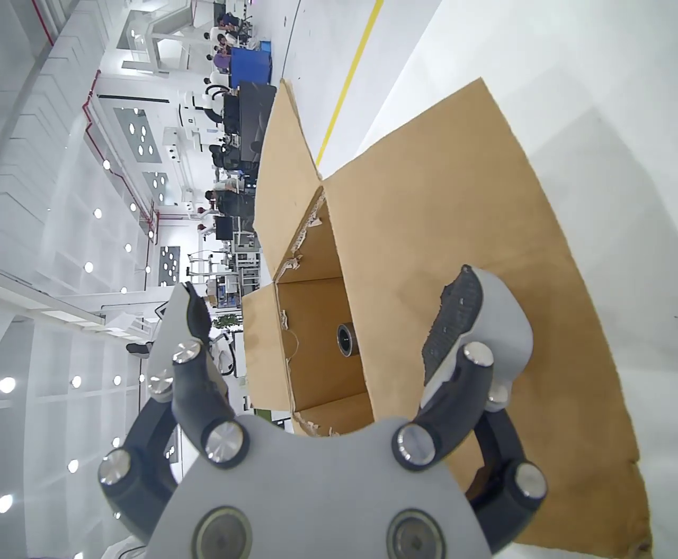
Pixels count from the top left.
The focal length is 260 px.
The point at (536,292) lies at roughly 0.102 metres from the camera.
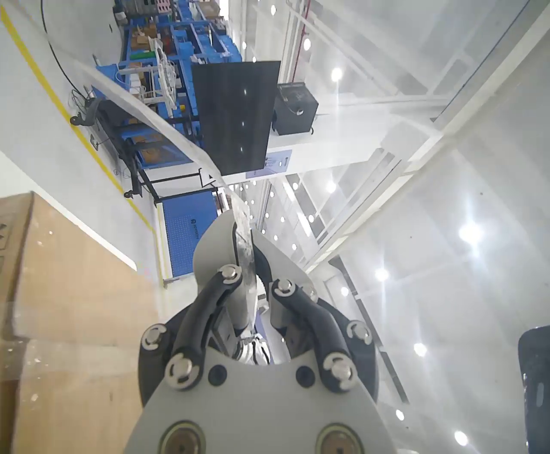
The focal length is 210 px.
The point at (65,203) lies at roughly 1.350 metres from the camera.
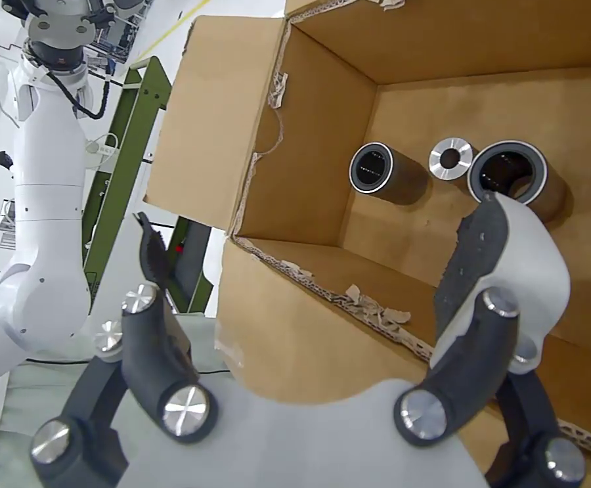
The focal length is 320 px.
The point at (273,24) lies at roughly 0.285 metres from the camera.
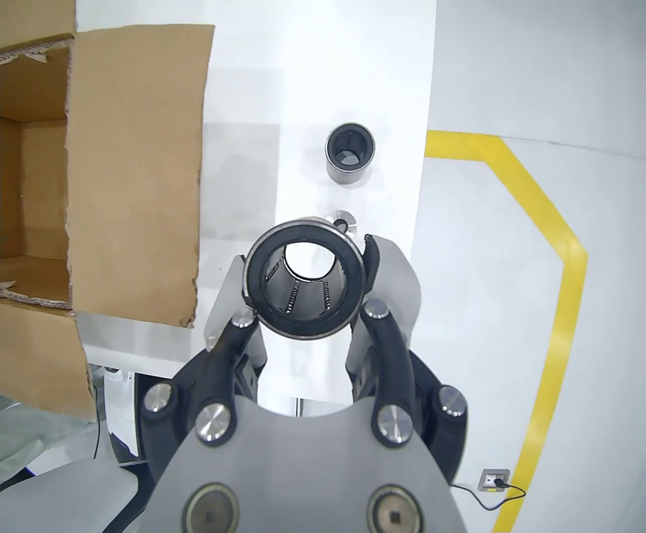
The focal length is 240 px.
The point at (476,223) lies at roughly 0.852 metres from the camera.
